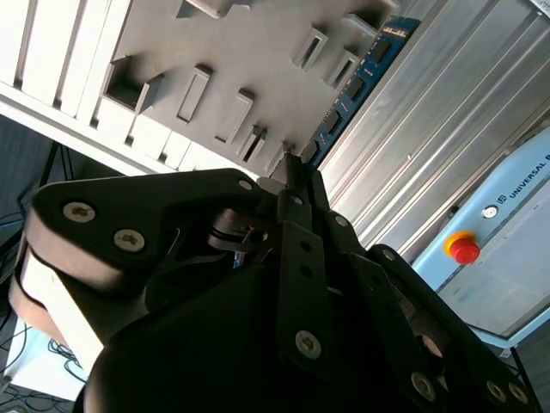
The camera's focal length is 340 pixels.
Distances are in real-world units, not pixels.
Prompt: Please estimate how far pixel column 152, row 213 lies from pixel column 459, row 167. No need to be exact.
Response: 0.39 meters.

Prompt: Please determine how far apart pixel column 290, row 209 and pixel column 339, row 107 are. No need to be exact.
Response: 0.06 meters.

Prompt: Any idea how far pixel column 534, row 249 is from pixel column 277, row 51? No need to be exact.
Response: 0.38 meters.

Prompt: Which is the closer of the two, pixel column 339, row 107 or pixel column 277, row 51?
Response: Pixel column 339, row 107.

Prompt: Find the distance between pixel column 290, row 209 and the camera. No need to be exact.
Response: 0.12 meters.

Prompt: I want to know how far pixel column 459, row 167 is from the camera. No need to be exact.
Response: 0.38 meters.

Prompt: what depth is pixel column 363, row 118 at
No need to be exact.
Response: 0.36 meters.

